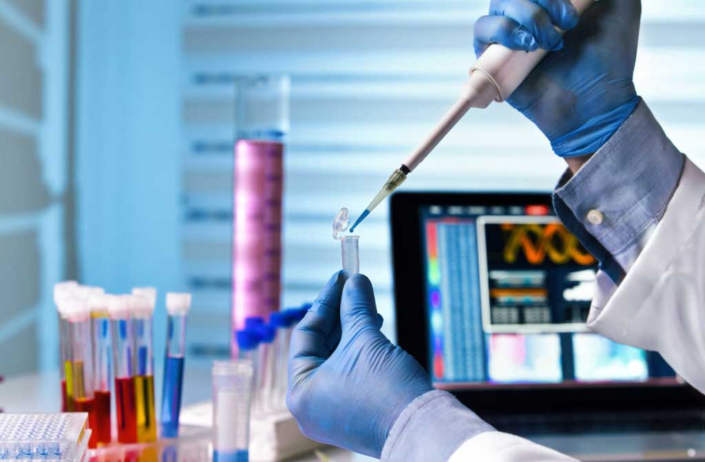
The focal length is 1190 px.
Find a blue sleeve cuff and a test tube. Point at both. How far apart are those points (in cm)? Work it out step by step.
Blue sleeve cuff: pixel (621, 189), depth ~ 88.2 cm
Test tube: pixel (144, 363), depth ~ 88.9 cm
Gap across the image ~ 37.9 cm
Depth gap = 88.9 - 88.2 = 0.7 cm
Total distance = sqrt(gap across the image**2 + depth gap**2) = sqrt(37.9**2 + 0.7**2) = 37.9 cm
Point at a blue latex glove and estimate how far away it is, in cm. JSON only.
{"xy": [350, 370], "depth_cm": 73.8}
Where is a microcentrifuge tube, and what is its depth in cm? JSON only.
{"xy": [347, 243], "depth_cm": 79.7}
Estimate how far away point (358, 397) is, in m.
0.73
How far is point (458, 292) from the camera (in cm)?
113.7
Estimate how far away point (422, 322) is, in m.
1.12
